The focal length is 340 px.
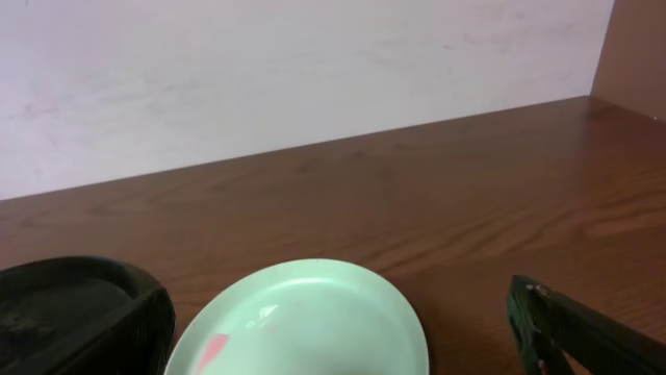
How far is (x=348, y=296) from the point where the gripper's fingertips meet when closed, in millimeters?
214

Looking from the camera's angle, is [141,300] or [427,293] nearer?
[141,300]

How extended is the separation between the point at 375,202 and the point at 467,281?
0.161 m

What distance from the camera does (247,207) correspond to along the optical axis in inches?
18.50

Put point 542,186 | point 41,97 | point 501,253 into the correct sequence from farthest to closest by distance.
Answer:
point 41,97 → point 542,186 → point 501,253

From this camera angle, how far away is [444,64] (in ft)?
1.907

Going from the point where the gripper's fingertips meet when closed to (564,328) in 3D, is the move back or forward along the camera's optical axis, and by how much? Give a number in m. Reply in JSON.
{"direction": "back", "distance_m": 0.023}

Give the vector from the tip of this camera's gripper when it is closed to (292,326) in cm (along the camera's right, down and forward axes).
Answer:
(-3.1, 8.3, 18.9)

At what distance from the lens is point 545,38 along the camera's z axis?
0.580 metres

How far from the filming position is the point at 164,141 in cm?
58.6

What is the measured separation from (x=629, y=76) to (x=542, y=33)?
0.155m

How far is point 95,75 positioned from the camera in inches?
20.56

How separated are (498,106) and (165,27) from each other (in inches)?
23.05

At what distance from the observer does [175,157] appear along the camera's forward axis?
1.979 feet

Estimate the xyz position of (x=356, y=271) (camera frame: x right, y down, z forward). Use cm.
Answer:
(2.4, 7.6, 30.3)

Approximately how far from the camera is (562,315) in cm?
7.3

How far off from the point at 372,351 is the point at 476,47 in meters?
0.530

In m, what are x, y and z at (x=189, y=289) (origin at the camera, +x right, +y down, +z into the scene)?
(-0.145, 0.106, 0.348)

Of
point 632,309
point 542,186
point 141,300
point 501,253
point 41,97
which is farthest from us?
point 41,97

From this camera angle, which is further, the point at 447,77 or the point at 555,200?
the point at 447,77

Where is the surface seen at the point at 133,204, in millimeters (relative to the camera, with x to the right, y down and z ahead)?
(-305, 29, 521)

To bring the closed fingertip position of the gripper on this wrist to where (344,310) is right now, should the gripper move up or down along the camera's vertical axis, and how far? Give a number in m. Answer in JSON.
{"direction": "down", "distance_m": 0.072}

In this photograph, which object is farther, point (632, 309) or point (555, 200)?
point (555, 200)

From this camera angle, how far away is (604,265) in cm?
29.9

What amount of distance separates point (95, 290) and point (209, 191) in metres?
0.205

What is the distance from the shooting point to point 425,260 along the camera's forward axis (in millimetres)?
336

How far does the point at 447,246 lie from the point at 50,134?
645 mm
